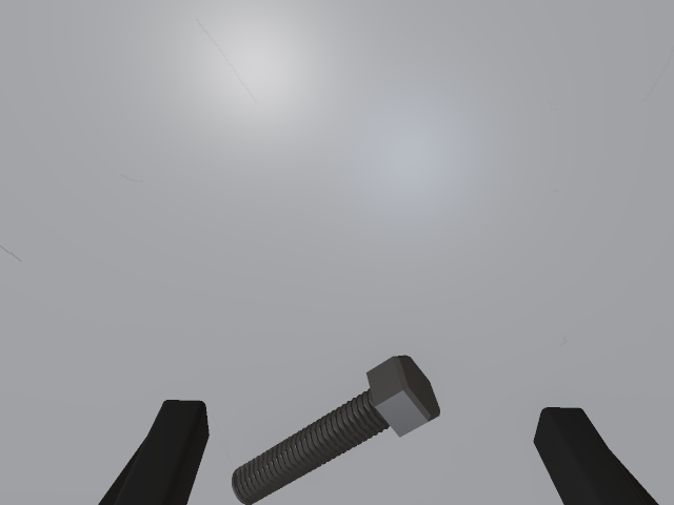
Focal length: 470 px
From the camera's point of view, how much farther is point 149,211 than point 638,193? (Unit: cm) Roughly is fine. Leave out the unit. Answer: 2
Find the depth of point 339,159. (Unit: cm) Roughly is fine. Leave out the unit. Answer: 10
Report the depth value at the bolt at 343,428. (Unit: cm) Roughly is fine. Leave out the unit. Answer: 11
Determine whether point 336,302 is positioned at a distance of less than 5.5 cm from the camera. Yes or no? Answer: no
